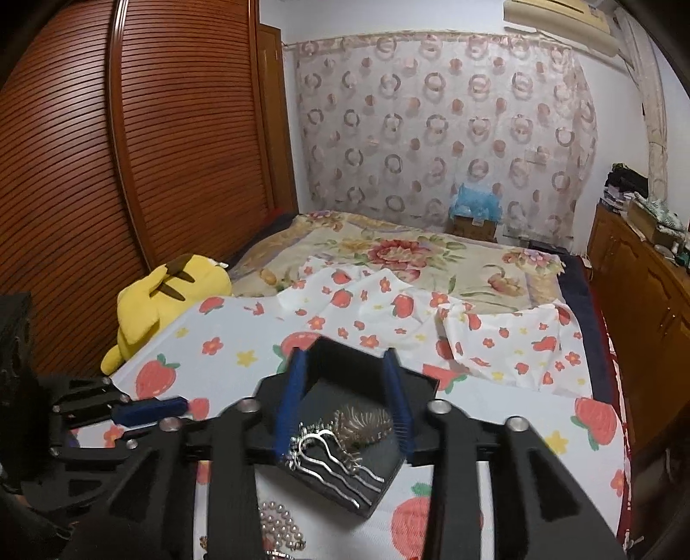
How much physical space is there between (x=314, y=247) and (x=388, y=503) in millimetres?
1058

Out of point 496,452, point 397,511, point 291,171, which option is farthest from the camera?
point 291,171

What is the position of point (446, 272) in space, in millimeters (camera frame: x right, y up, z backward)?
(397, 69, -980)

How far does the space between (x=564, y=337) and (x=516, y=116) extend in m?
1.540

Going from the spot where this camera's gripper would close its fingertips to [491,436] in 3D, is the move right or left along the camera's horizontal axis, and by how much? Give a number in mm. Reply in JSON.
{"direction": "right", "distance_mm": 46}

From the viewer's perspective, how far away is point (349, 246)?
1202mm

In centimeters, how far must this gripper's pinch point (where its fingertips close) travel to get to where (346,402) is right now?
15.6

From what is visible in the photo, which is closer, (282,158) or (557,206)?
(557,206)

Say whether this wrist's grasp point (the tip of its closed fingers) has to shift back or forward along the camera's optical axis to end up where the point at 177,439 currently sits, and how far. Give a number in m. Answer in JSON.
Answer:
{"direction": "back", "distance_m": 0.071}

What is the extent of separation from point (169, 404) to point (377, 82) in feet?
6.939

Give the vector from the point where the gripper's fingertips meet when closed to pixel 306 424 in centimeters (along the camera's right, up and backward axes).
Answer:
(-3.9, -9.9, -11.3)

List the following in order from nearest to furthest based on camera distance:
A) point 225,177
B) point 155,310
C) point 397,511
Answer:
point 397,511
point 155,310
point 225,177

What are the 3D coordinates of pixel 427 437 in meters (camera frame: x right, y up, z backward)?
(0.025, -0.044, -0.068)

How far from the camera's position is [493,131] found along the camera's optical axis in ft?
4.474

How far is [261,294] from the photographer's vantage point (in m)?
0.871

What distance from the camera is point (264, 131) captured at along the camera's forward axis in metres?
1.075

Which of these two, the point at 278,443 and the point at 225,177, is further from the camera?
the point at 225,177

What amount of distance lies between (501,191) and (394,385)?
1.985 meters

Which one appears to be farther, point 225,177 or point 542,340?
point 225,177

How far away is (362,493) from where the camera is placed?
17.3 cm

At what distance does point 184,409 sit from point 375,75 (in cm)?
213.2

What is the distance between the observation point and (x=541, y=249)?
4.843 ft

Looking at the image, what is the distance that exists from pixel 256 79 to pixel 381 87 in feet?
3.349

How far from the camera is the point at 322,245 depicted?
3.858 ft

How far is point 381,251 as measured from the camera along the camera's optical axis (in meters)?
1.147

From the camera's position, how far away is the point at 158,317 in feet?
1.788

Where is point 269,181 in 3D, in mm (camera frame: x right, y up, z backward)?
(-375, 547, -1217)
